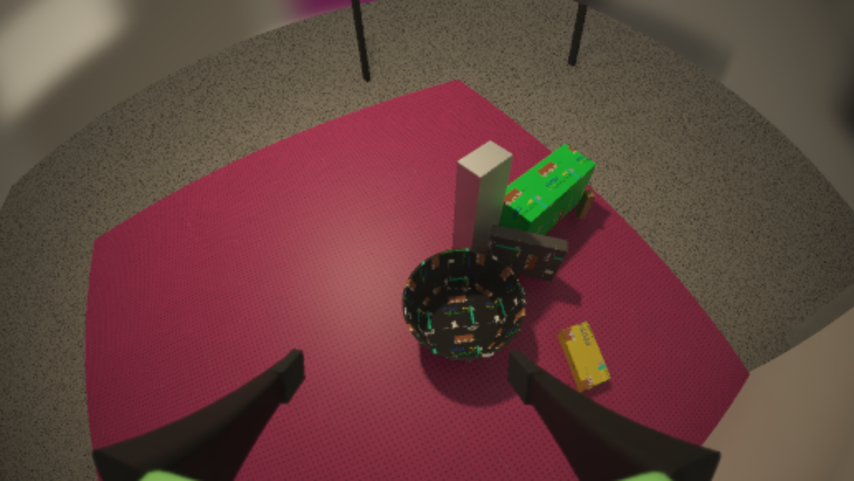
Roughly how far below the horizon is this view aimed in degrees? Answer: 54
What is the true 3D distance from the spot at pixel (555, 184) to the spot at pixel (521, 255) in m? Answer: 0.143
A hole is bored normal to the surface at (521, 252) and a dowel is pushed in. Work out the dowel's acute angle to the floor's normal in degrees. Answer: 90
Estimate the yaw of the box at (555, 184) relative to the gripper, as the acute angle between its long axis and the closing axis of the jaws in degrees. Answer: 39
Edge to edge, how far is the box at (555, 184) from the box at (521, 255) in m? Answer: 0.012
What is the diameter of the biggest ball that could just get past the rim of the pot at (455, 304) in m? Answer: 0.164
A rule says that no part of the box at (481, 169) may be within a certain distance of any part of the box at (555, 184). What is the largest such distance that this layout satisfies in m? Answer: 0.013
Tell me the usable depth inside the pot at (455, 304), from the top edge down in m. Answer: 0.073
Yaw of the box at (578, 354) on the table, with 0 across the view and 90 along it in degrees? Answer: 76
